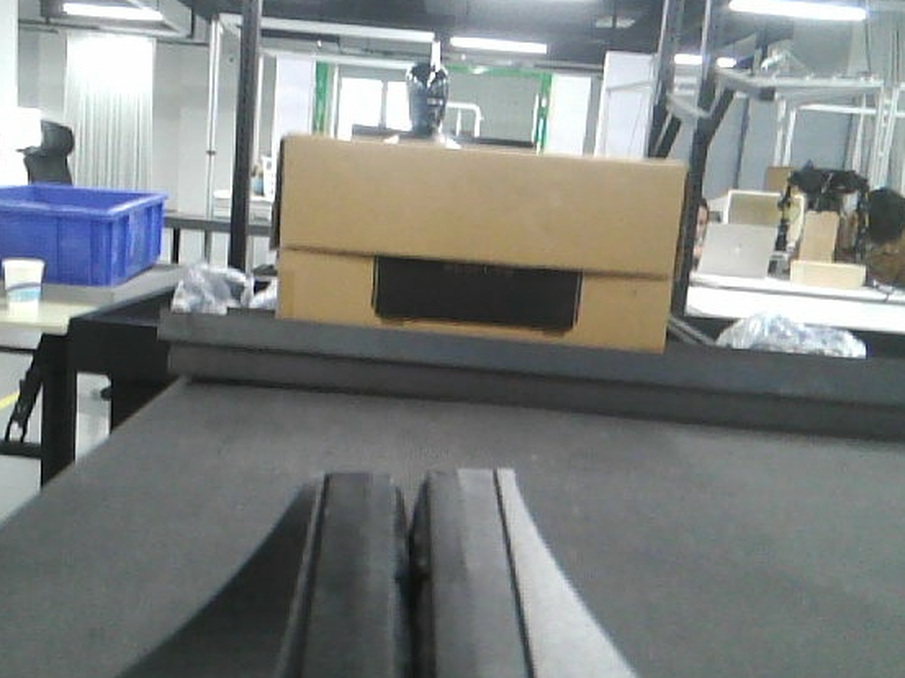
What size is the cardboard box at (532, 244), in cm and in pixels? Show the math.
Physical size ≈ 45.9 cm
Endpoints: (278, 223), (673, 257)
Size in the image = √((673 - 278)² + (257 - 223)²) = 396 px
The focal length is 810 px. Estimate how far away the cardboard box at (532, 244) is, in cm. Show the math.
Distance from the camera = focal length × physical size / size in the image = 810 × 45.9 / 396 = 93.9 cm
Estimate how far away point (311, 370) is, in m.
0.939
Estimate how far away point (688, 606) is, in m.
0.525
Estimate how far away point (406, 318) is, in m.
0.949
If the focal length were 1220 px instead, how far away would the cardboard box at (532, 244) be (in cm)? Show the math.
Distance from the camera = focal length × physical size / size in the image = 1220 × 45.9 / 396 = 141.4 cm
